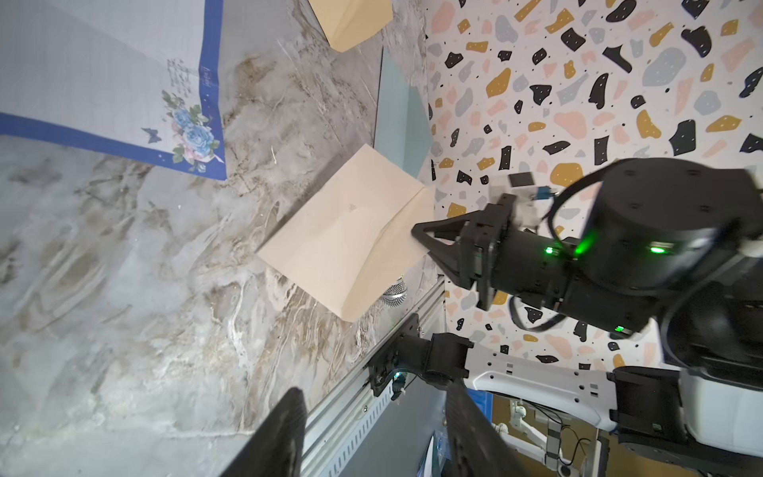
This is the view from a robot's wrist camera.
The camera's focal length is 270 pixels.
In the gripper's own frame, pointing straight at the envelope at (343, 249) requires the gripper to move down.
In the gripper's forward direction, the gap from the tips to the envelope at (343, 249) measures 21 cm.
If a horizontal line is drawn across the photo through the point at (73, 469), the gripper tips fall above it.
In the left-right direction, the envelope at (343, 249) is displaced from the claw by 4 cm left.
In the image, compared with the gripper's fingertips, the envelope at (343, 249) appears higher.
